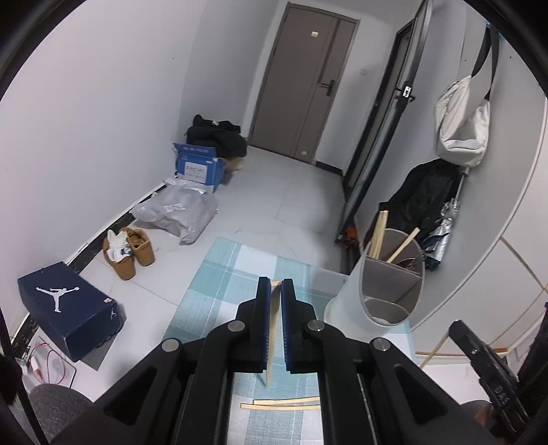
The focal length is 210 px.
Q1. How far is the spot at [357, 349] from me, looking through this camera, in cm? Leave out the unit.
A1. 6.4

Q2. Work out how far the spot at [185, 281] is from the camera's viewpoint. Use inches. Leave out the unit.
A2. 31.1

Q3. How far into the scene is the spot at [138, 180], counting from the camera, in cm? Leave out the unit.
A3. 90.9

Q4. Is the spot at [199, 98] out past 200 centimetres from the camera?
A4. no

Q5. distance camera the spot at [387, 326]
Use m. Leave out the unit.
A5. 0.227

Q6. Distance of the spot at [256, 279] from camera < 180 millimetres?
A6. no

